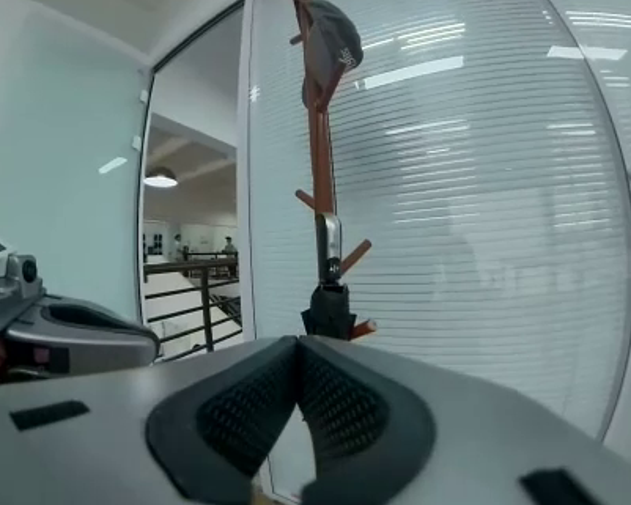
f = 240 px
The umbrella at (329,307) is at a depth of 30.9 centimeters.
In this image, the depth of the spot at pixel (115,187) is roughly 106.3 centimeters.
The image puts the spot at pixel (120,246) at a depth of 110.5 centimeters.
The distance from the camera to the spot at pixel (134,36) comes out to 95.3 centimeters.
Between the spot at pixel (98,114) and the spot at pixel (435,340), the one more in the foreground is the spot at pixel (435,340).
